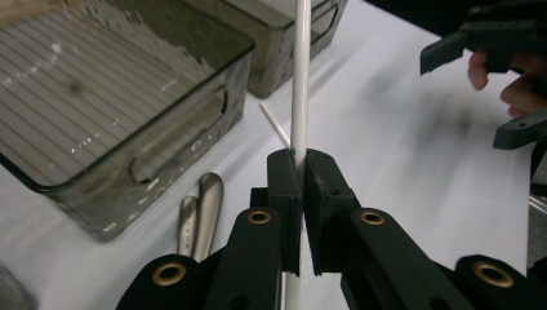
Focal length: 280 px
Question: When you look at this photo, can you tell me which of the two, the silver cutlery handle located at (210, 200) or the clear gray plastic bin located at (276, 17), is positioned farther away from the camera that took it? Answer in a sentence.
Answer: Seen from the camera, of the silver cutlery handle located at (210, 200) and the clear gray plastic bin located at (276, 17) the further one is the clear gray plastic bin.

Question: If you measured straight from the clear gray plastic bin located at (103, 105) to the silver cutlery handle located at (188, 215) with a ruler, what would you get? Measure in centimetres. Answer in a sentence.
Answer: The vector from the clear gray plastic bin located at (103, 105) to the silver cutlery handle located at (188, 215) has a length of 12.6 centimetres.

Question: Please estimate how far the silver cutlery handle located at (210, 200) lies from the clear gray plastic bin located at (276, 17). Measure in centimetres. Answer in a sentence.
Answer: The direct distance between the silver cutlery handle located at (210, 200) and the clear gray plastic bin located at (276, 17) works out to 26.6 centimetres.

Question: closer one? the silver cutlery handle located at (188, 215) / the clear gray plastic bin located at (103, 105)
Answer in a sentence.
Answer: Between the silver cutlery handle located at (188, 215) and the clear gray plastic bin located at (103, 105), the one more in the foreground is the silver cutlery handle.

